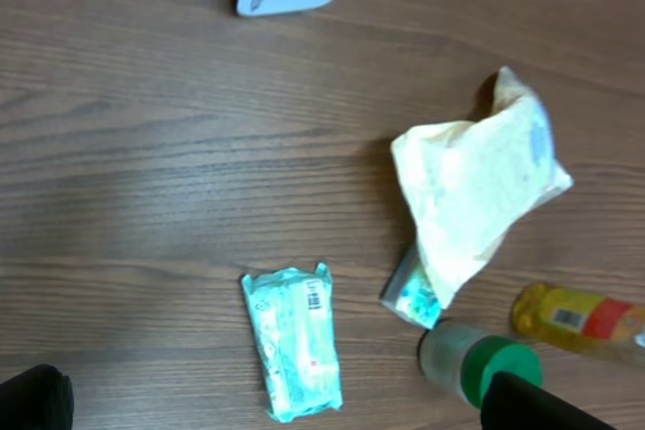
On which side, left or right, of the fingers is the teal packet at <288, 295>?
Going by the photo, right.
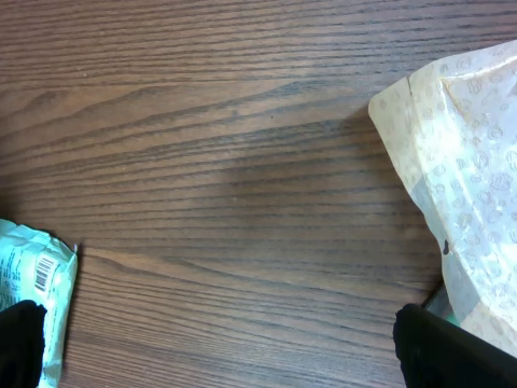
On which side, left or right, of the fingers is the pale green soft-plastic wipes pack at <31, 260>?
Going by the photo, left.
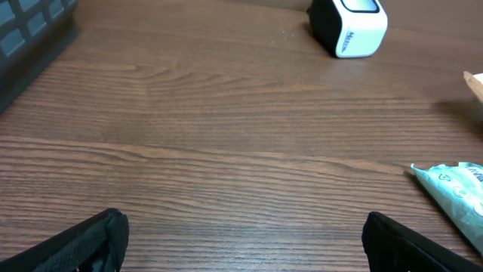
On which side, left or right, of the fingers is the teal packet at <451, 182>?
Going by the photo, right.
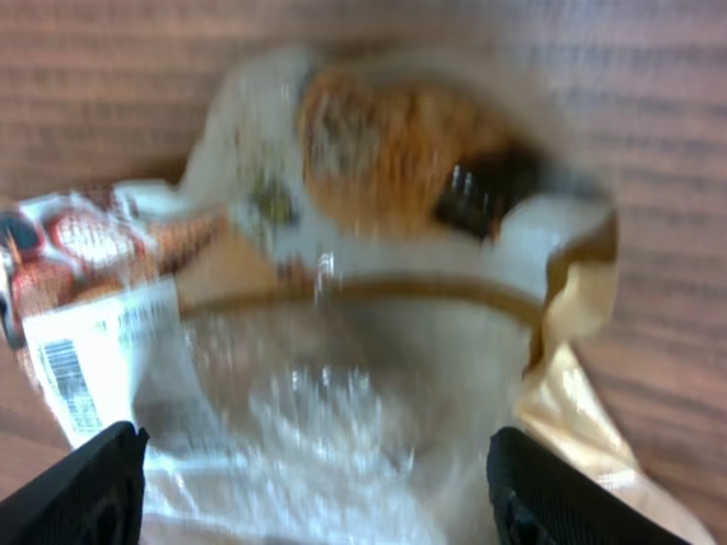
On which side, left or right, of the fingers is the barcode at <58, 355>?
Going by the photo, left.
